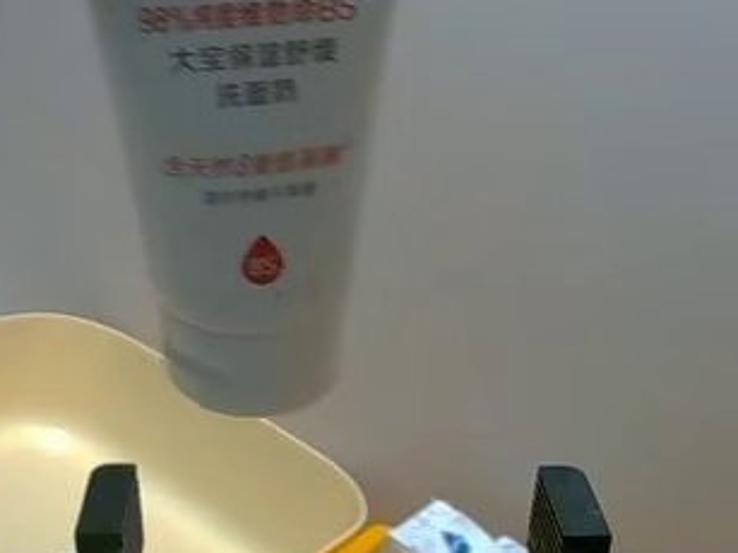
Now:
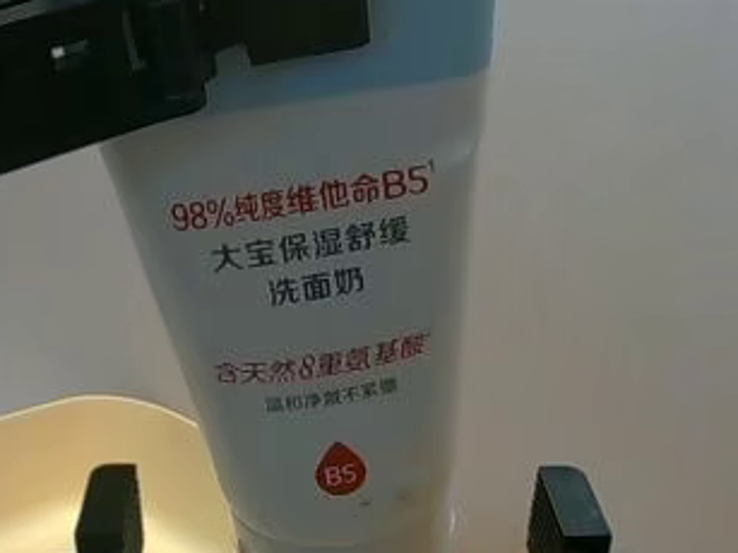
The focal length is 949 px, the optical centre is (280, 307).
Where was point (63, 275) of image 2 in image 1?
[32, 194]
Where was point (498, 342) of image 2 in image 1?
[456, 291]
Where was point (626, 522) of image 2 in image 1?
hidden
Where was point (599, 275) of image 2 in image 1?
[559, 234]
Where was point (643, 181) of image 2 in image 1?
[609, 147]
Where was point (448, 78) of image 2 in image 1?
moved
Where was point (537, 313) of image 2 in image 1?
[496, 266]
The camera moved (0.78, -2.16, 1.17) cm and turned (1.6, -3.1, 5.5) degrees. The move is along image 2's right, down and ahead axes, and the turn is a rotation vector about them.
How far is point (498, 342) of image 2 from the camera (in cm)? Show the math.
Same point in image 1: (456, 291)
Lens distortion: small
Without the rotation = (456, 291) rotated by (-1.6, 3.1, -5.5) degrees = (508, 298)
Parallax in y = 298 − 342 = -44 px
Pixels from centre = 298 − 307 = -9 px
Depth = (focal length × move down − pixels from centre × move ahead) / parallax = (949 × (-2.16) − (-9) × 1.17) / (-44) = (-2049.84 − (-10.53)) / (-44) = -2039.31 / (-44) = 46.3 cm
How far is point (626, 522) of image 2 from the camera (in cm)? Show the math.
Same point in image 1: hidden, so can't triangulate
Depth ≈ 44.4 cm
